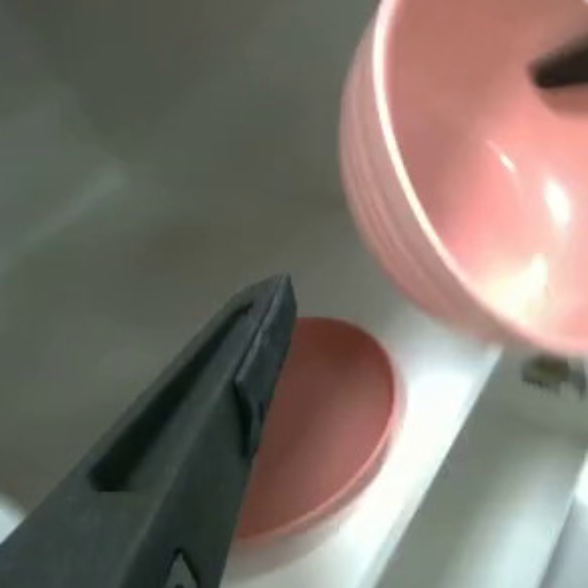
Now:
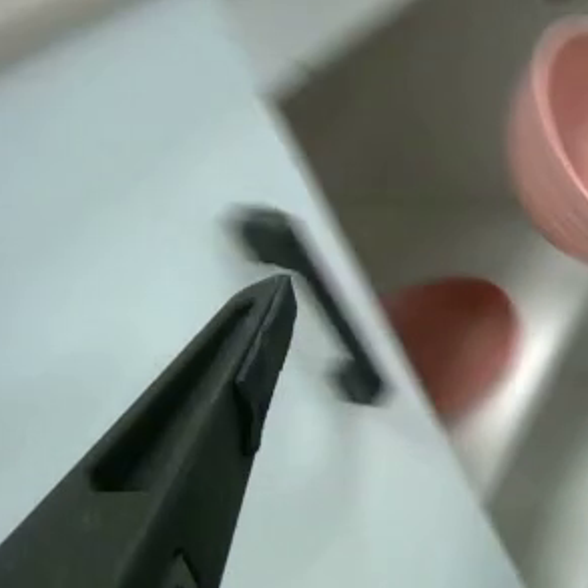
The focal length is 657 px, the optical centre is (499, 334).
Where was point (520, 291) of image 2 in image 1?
[412, 339]
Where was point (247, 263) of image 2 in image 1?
out of view
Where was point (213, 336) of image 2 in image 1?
on the gripper
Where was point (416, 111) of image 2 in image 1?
[289, 82]
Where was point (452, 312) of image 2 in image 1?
[313, 368]
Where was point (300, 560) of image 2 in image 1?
out of view
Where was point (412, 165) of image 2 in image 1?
[287, 152]
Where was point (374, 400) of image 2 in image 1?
out of view
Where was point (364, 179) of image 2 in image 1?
[228, 164]
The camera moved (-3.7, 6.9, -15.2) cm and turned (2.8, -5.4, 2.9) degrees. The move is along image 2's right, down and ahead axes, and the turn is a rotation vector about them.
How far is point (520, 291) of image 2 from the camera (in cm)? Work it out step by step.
Same point in image 1: (412, 339)
Lens distortion: small
Corrected for the turn = (412, 339) rotated by (-2.8, 5.4, -2.9) degrees = (475, 374)
Parallax in y = 374 - 291 = 83 px
Pixels from centre = 374 - 334 = 40 px
Depth = (focal length * move down - pixels from centre * move ahead) / parallax = (657 * 6.9 - 40 * (-15.2)) / 83 = (4533.3 - (-608)) / 83 = 5141.3 / 83 = 61.9 cm
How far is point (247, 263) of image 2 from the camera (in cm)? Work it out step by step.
Same point in image 1: out of view, so can't triangulate
Depth: about 25.2 cm
